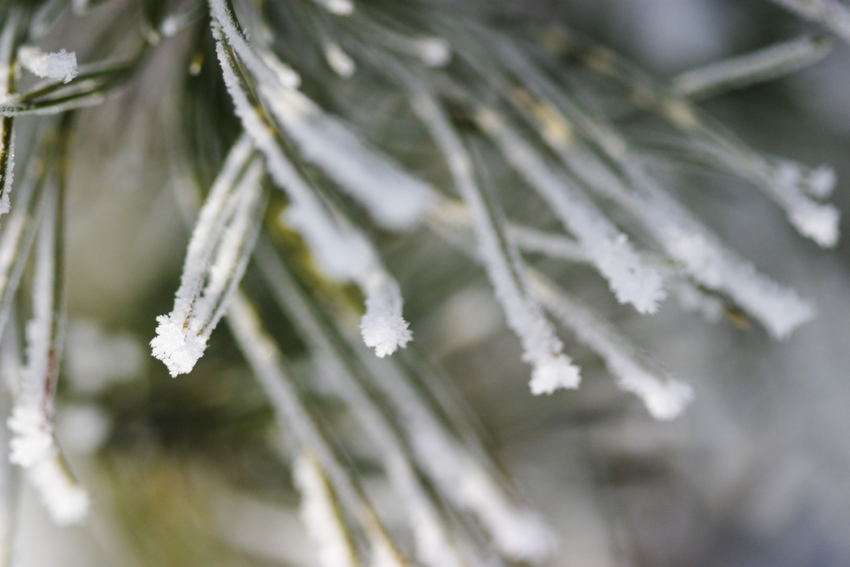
**Question:** The frosted pine needle at pixel x=325, y=226 width (m)?
**Answer:** About 0.004 m, judging by the image.

**Question:** How far away from the viewer does the frosted pine needle at pixel x=325, y=226 sit (m)?
**Answer:** Looks like 0.070 m.

